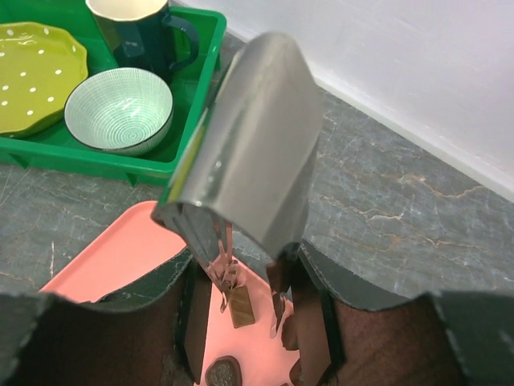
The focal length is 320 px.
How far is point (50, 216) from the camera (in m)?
0.332
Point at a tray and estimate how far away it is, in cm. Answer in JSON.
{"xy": [50, 149], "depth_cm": 29.7}
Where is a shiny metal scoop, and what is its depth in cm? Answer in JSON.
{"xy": [243, 173], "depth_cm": 8.3}
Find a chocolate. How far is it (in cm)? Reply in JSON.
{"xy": [223, 373], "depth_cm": 26.0}
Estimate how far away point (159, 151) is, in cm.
36.3
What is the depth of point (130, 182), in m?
0.333
